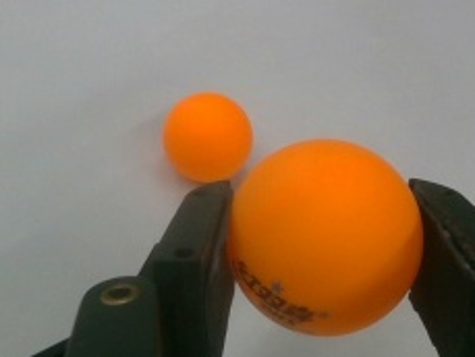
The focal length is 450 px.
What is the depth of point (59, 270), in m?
0.174
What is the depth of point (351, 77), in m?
0.280
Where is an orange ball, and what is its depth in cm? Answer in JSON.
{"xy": [326, 221], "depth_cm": 6.7}
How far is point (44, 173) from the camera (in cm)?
19.5
